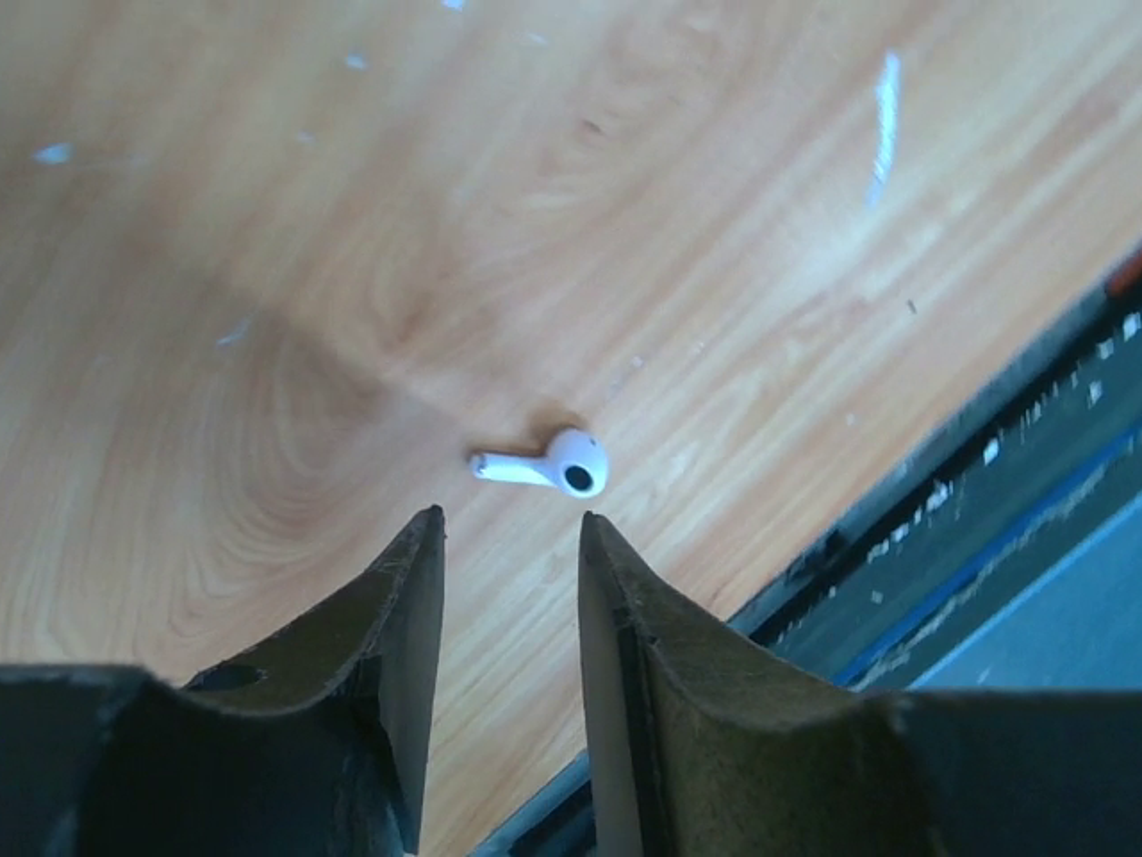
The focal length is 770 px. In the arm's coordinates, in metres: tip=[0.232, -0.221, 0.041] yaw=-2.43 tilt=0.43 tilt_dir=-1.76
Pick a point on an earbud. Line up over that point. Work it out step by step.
Earbud: at (570, 472)
Where the gripper would land: (461, 429)
Gap right in the picture ≈ 0.024 m
Gap up in the picture ≈ -0.012 m
Picture right, in the arm's axes = (cos(yaw), sin(yaw)) = (cos(-2.43), sin(-2.43)) = (-0.757, -0.653)
Picture up, in the arm's axes = (-sin(yaw), cos(yaw)) = (0.653, -0.757)
Move = gap right · picture right + gap up · picture up = 0.024 · (-0.757, -0.653) + (-0.012) · (0.653, -0.757) = (-0.026, -0.007) m
New position = tip + move = (0.232, -0.221) + (-0.026, -0.007) = (0.206, -0.228) m
Length of the move = √((-0.026)² + (-0.007)²) = 0.027 m
Lined up before the move (within 0.02 m)? 0.027 ≥ 0.02, so no
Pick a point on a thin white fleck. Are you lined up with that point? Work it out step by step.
Thin white fleck: at (885, 90)
Where the gripper would land: (461, 429)
Gap right in the picture ≈ 0.095 m
Gap up in the picture ≈ 0.067 m
Picture right, in the arm's axes = (cos(yaw), sin(yaw)) = (cos(-2.43), sin(-2.43)) = (-0.757, -0.653)
Picture up, in the arm's axes = (-sin(yaw), cos(yaw)) = (0.653, -0.757)
Move = gap right · picture right + gap up · picture up = 0.095 · (-0.757, -0.653) + 0.067 · (0.653, -0.757) = (-0.028, -0.113) m
New position = tip + move = (0.232, -0.221) + (-0.028, -0.113) = (0.204, -0.334) m
Length of the move = √((-0.028)² + (-0.113)²) = 0.116 m
Lined up (within 0.02 m)? 0.116 ≥ 0.02, so no
